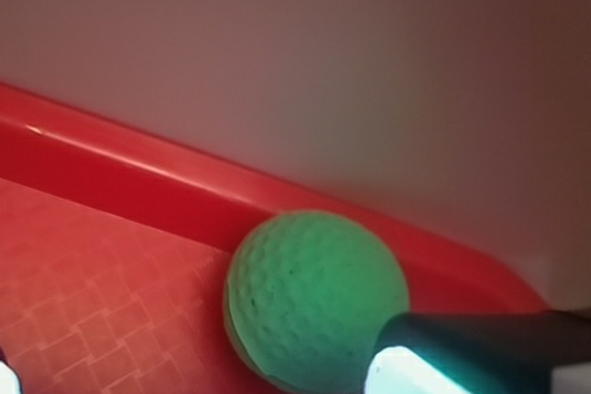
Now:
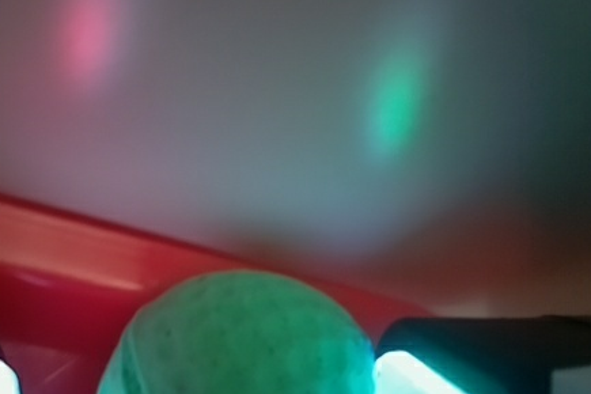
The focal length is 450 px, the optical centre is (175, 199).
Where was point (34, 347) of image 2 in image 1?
[191, 237]
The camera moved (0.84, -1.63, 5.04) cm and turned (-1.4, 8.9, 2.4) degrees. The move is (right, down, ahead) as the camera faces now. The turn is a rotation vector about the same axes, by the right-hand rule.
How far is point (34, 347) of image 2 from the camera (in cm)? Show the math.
Match in image 1: (191, 237)
Lens distortion: small
Corrected for the turn = (191, 237) rotated by (1.4, -8.9, -2.4) degrees = (122, 227)
Parallax in y = 227 − 347 = -120 px
Pixels from centre = 227 − 199 = 28 px
Depth = (focal length × move down − pixels from centre × move ahead) / parallax = (450 × (-1.63) − 28 × 5.04) / (-120) = (-733.5 − 141.12) / (-120) = -874.62 / (-120) = 7.3 cm
